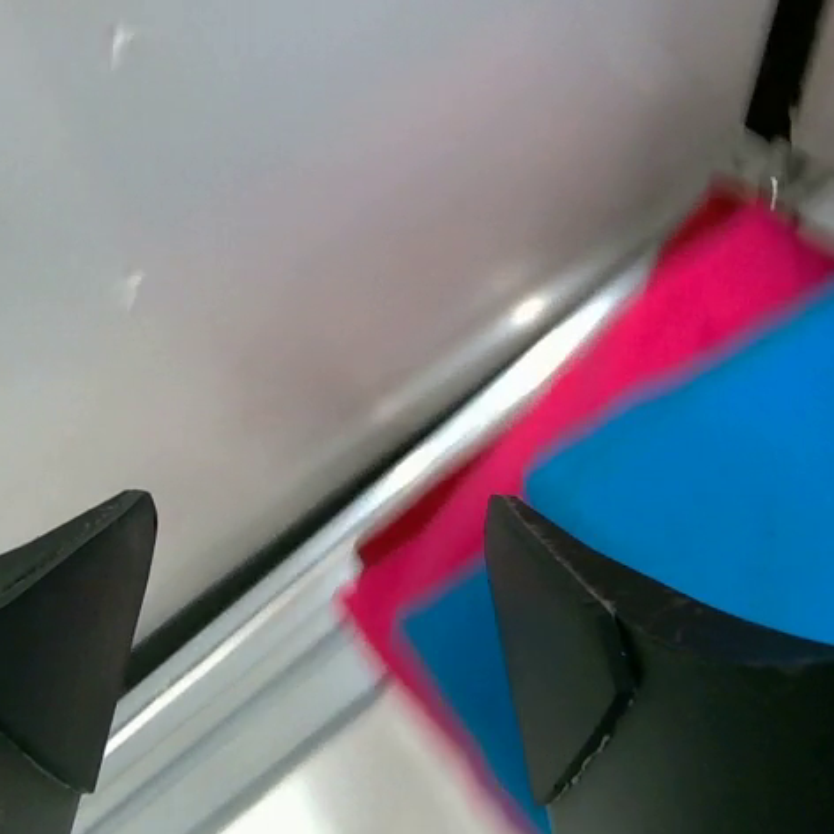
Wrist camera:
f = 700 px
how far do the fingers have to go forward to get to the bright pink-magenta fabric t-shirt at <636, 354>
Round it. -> 7 centimeters
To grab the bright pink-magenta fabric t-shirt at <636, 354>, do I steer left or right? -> right
